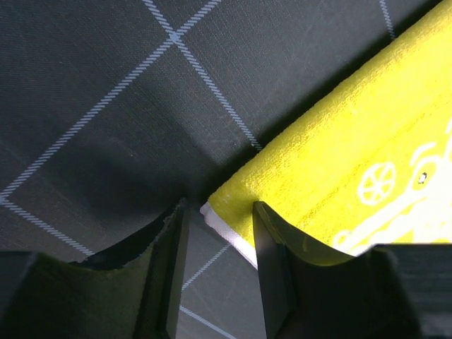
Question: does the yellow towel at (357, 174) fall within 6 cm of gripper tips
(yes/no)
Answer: no

